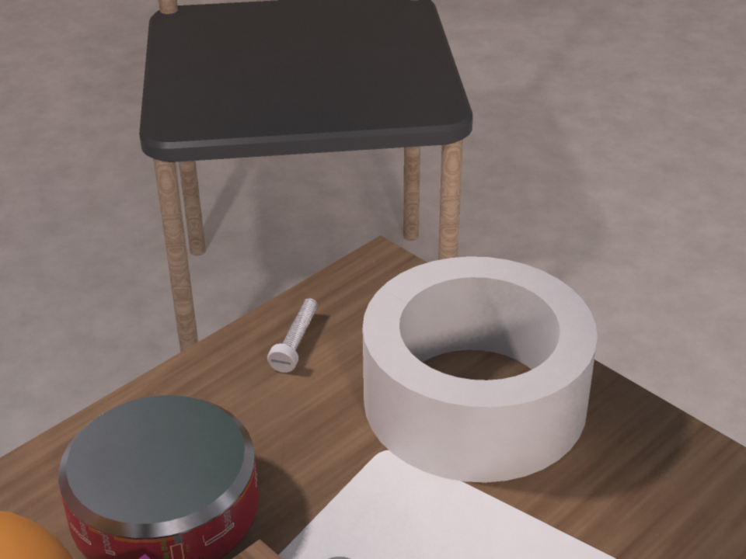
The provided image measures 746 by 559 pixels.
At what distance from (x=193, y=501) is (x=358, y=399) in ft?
0.408

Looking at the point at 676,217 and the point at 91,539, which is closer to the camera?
the point at 91,539

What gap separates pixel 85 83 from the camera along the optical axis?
103.36 inches

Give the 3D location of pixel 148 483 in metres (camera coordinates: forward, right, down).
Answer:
(0.513, -0.096, 0.087)

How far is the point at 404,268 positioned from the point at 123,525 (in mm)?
252

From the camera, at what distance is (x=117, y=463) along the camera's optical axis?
52.2 cm

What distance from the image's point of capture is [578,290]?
203.6 centimetres

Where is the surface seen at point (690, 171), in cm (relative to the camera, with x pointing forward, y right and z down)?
(232.5, 61.1, -20.7)

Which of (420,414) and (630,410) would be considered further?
(630,410)

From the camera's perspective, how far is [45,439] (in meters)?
0.583

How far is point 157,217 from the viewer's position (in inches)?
87.29

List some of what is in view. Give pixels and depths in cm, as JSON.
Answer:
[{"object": "bolt", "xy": [286, 350], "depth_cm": 61.1}]

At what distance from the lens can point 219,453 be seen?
1.726 ft

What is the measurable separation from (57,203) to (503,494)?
1842mm

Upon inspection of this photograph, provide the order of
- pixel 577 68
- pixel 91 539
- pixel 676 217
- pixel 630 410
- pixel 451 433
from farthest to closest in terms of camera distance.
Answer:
1. pixel 577 68
2. pixel 676 217
3. pixel 630 410
4. pixel 451 433
5. pixel 91 539

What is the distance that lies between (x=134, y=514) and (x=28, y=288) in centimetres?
163.1

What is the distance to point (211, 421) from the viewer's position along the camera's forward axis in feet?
1.779

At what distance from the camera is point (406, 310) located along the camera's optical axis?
1.931 feet
